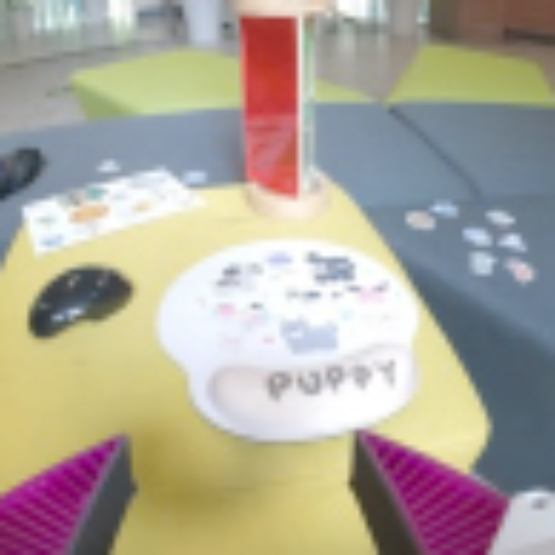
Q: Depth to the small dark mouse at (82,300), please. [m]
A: 0.420 m
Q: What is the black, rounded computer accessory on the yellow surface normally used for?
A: Moving a computer's pointer and clicking.
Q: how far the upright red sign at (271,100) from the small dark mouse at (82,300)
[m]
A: 0.279 m
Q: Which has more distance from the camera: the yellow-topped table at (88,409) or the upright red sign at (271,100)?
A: the upright red sign
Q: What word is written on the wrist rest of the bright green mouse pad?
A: The mouse pad is white, not green; it says PUPPY.
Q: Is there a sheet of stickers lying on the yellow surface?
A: Yes, there is.
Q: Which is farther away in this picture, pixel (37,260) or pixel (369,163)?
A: pixel (369,163)
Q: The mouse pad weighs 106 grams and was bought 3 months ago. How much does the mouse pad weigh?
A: 106 grams
